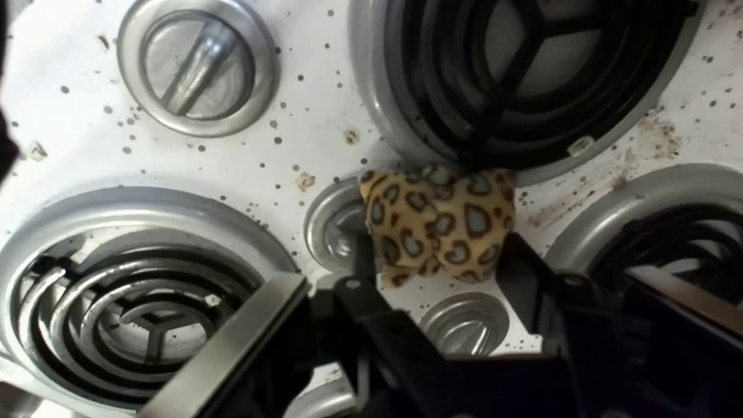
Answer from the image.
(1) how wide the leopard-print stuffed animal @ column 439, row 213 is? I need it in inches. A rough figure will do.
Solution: around 2 inches
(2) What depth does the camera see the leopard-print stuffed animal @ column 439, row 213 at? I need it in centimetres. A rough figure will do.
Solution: around 15 centimetres
